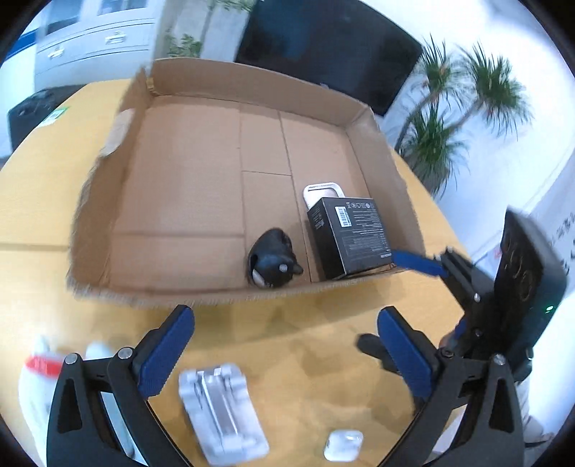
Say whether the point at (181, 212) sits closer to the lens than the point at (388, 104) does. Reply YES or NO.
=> YES
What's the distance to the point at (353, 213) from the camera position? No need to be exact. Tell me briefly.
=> Somewhere near 28 cm.
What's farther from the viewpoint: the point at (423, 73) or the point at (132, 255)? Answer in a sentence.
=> The point at (423, 73) is deeper.
